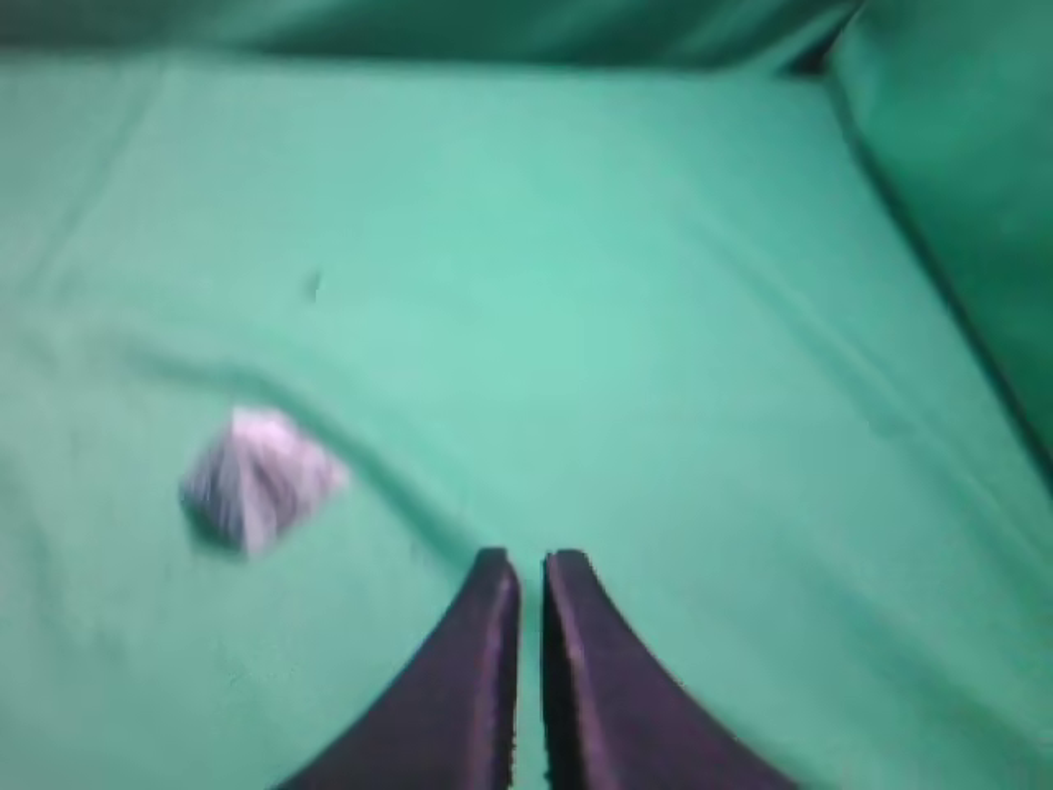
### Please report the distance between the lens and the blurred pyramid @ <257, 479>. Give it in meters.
Approximately 0.371 meters

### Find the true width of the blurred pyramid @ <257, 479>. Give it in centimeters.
Approximately 5.7 centimeters

